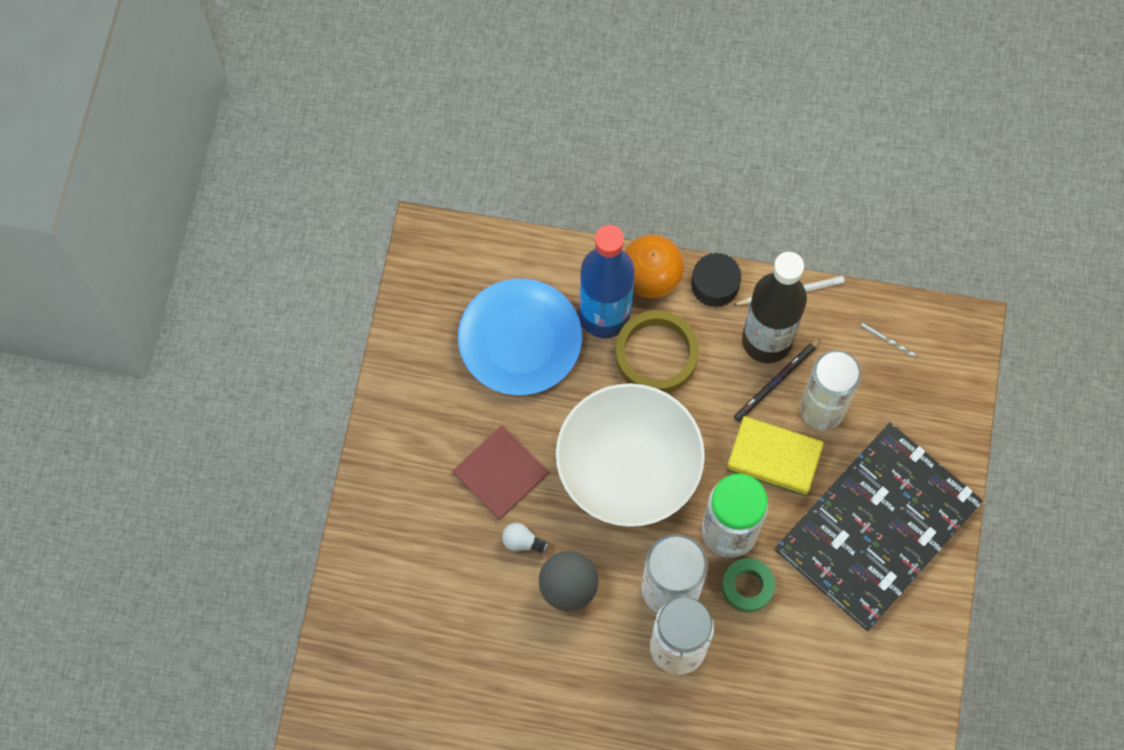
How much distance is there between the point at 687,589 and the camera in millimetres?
2029

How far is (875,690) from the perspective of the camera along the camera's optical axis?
2.12 m

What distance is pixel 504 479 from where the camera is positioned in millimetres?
2187

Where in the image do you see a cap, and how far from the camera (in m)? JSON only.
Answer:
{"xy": [716, 279], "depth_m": 2.240}

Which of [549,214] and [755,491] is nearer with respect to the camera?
[755,491]

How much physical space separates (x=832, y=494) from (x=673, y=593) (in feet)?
0.84

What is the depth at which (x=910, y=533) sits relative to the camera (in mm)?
2159

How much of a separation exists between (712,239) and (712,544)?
116.2 centimetres

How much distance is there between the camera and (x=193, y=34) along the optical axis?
10.041 feet

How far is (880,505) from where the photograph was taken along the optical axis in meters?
2.17

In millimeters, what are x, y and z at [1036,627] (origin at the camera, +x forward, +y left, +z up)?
(3004, -743, -395)

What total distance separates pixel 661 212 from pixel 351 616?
50.47 inches

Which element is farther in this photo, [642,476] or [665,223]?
[665,223]

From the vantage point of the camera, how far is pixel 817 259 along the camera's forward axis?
3204 mm

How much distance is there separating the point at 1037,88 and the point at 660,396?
1433mm

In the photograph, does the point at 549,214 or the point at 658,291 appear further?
the point at 549,214

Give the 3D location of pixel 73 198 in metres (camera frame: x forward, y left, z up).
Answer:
(2.615, 0.666, 0.241)

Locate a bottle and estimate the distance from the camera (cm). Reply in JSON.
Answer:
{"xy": [606, 284], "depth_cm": 210.4}

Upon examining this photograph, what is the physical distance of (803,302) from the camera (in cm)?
210.7
